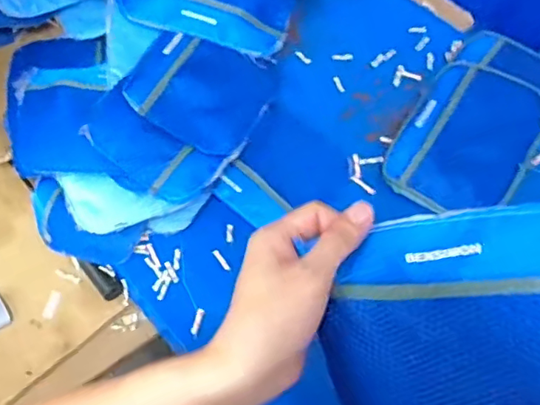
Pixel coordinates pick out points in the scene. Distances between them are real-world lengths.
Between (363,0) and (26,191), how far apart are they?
527 mm

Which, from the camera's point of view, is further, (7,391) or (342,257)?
(7,391)

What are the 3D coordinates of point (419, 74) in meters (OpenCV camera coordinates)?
(0.181, -0.158, 0.733)

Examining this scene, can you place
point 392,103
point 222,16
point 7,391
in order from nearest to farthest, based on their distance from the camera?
point 7,391
point 222,16
point 392,103

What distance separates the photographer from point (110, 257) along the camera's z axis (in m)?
0.542

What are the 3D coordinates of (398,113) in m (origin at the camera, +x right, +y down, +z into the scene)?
(0.147, -0.103, 0.685)

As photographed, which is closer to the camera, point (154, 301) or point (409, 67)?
point (154, 301)

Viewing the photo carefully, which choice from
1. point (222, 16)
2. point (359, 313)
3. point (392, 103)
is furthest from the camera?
point (392, 103)

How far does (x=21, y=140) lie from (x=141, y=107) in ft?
0.472

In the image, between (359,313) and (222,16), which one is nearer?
(359,313)

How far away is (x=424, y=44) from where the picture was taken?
763 millimetres

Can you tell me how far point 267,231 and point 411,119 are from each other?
0.390 metres

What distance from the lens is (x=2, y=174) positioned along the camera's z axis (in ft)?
1.985

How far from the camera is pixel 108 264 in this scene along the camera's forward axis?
0.542m

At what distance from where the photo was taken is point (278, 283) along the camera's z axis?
1.007 feet

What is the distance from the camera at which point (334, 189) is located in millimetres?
631

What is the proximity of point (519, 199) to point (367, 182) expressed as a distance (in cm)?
17.4

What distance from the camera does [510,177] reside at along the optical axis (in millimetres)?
657

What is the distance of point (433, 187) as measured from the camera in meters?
0.627

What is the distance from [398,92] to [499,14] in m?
1.094

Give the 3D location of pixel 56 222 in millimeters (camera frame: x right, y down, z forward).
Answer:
(-235, 21, 540)

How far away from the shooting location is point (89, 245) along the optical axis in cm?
54.3

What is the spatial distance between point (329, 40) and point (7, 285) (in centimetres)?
51.6
